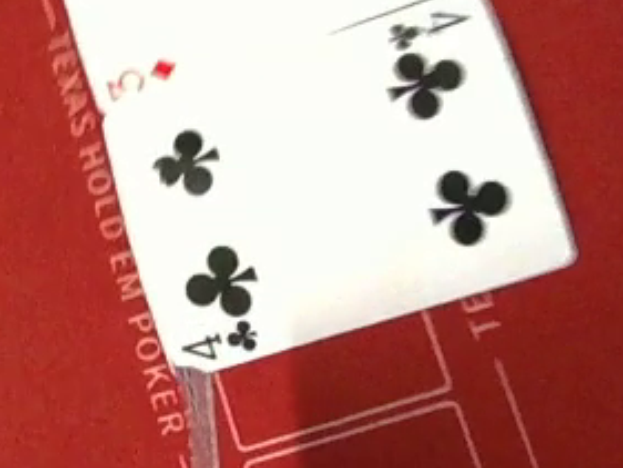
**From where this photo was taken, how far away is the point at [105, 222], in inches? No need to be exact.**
7 inches.

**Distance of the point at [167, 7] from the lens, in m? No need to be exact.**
0.19 meters.

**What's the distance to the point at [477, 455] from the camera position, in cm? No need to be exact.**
18 centimeters.

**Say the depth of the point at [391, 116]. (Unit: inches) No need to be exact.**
7 inches.

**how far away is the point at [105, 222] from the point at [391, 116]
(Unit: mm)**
66 millimeters.

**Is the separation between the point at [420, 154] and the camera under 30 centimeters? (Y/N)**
Y.

